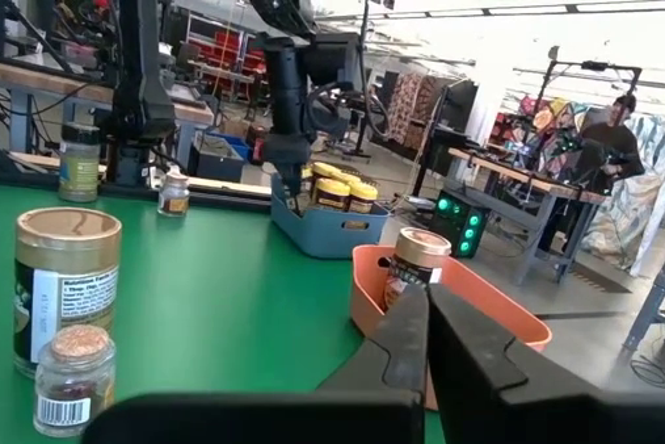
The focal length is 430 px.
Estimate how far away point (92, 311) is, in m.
0.294
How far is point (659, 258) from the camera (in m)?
4.714
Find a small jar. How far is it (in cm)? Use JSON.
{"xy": [173, 196], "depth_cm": 66.2}
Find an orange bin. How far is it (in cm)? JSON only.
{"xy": [459, 277], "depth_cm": 52.5}
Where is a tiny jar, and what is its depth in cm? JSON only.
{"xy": [74, 373], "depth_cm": 25.2}
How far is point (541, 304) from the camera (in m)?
3.139
